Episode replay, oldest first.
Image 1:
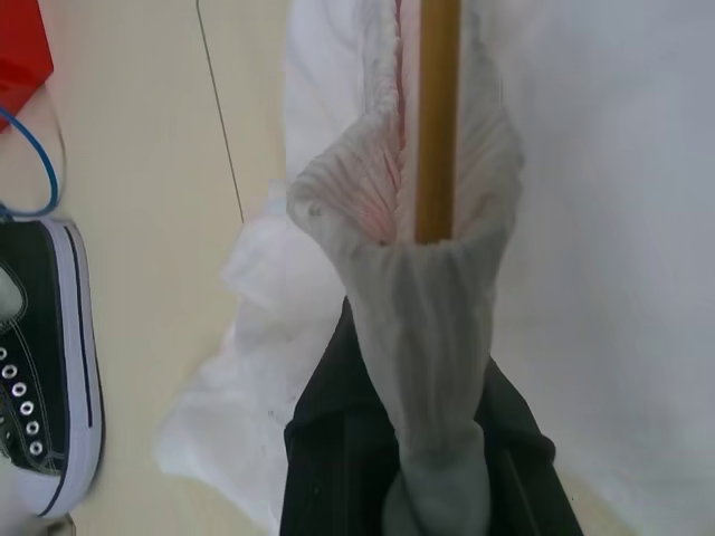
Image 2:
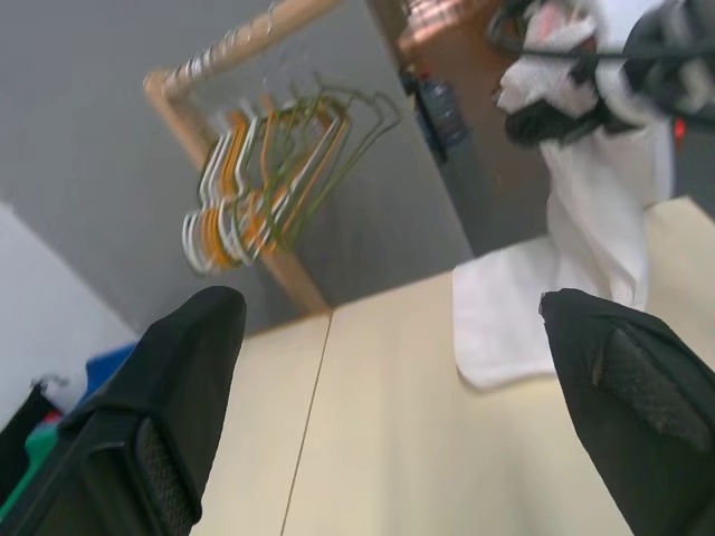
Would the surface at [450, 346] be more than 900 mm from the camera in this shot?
no
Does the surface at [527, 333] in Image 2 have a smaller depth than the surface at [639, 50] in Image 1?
no
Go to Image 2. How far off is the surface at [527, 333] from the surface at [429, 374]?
87 mm
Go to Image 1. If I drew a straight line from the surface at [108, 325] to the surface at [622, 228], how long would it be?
381 mm
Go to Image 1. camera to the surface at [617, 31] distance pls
148 mm
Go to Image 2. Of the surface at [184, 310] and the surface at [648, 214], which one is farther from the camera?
the surface at [648, 214]
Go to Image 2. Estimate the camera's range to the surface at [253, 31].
395 mm
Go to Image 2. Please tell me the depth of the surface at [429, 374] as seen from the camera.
373 mm
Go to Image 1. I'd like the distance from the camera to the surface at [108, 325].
372 mm
